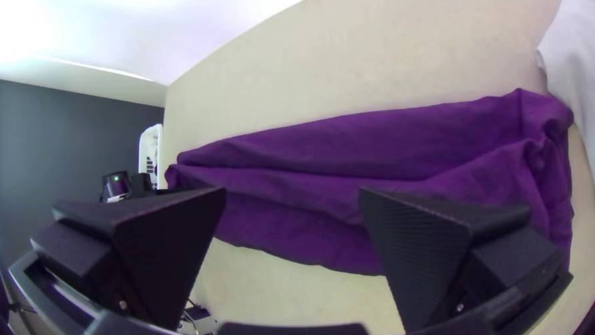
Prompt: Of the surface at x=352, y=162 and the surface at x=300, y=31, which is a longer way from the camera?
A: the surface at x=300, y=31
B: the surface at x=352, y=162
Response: A

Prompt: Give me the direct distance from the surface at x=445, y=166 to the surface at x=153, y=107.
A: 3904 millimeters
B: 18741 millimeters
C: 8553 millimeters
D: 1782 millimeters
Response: D

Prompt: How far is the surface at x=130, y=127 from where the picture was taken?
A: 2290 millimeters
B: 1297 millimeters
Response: B

